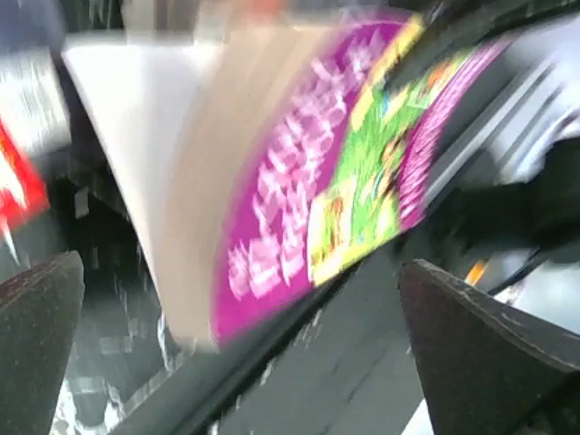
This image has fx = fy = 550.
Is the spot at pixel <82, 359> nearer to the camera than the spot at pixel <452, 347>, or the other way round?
the spot at pixel <452, 347>
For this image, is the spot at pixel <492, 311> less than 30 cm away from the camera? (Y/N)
Y
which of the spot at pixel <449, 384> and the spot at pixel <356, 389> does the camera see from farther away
the spot at pixel <356, 389>
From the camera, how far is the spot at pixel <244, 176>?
16.2 cm
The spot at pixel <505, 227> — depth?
43.4 cm
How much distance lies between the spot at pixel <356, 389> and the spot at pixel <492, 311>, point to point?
28.6 cm
